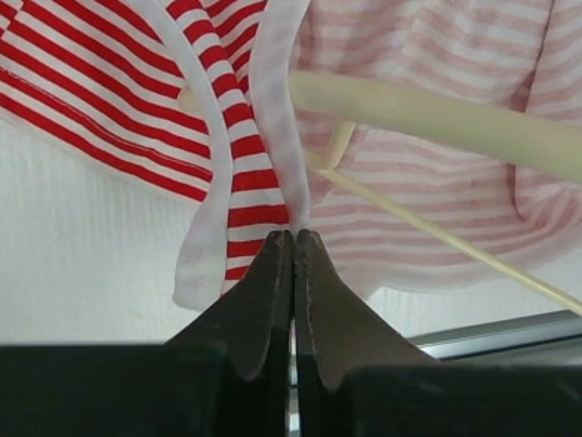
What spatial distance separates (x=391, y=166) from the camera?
25.9 centimetres

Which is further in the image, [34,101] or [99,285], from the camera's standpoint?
[99,285]

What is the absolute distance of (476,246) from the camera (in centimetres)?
27.4

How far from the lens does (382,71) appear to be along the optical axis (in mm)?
203

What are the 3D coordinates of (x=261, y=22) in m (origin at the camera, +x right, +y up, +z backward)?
(-0.011, 0.073, -0.213)

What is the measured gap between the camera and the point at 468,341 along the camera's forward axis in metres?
0.302

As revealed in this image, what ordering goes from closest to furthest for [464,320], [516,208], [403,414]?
[403,414] → [516,208] → [464,320]

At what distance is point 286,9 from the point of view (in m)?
0.211

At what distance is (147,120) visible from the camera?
0.772ft

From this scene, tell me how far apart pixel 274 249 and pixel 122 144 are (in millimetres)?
132

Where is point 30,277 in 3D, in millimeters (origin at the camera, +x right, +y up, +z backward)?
(-110, -25, -246)

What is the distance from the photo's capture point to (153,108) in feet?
0.767

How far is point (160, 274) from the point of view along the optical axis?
0.847 ft

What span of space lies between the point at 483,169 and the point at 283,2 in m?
0.124

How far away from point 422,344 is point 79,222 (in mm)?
176

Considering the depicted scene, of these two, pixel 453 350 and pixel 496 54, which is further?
pixel 453 350

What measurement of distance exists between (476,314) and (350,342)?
23.6 cm

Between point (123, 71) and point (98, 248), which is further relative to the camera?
point (98, 248)

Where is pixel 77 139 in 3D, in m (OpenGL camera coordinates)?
(-0.088, 0.032, -0.236)

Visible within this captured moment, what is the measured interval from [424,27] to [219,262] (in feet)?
0.362

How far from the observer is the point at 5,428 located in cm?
3.2

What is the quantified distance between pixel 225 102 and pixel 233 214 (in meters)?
0.033

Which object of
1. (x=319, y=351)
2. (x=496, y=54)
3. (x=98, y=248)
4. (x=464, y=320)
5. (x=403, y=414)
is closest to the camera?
(x=403, y=414)
